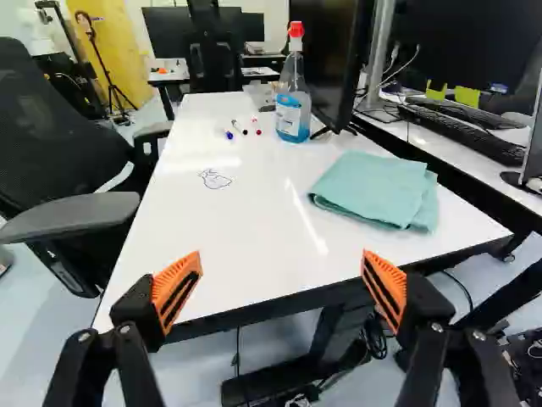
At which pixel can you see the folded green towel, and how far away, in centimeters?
(373, 189), 37.5 centimeters

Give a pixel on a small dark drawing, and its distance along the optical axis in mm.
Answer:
(217, 181), 433 mm

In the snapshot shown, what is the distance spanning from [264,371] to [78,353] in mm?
800

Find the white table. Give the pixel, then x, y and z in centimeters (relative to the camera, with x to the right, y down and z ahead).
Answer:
(246, 212), at (-5.7, 0.1, 35.5)

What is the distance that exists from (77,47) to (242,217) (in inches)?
175.63

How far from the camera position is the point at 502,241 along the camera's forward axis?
1.035 ft

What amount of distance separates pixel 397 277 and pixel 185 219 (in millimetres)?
315

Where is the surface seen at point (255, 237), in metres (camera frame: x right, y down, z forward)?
(-0.036, 0.040, 0.307)

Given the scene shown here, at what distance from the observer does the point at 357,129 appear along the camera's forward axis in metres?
0.760

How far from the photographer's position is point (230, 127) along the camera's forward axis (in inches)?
27.01

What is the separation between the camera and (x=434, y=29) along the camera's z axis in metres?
0.582

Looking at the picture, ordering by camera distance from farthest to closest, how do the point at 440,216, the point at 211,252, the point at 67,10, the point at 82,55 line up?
the point at 82,55, the point at 67,10, the point at 440,216, the point at 211,252

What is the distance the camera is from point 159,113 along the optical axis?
138.10 inches

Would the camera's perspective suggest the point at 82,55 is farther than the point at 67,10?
Yes

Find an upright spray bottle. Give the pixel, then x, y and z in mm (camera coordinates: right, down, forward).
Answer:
(293, 119), at (39, -251, 554)

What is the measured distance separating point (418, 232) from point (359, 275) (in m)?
0.139

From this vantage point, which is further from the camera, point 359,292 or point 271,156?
point 271,156

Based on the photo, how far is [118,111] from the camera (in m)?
3.514

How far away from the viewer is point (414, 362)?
0.088 meters

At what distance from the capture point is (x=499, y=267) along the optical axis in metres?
1.193

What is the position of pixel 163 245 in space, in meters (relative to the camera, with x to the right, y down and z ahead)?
(-0.167, 0.049, 0.292)
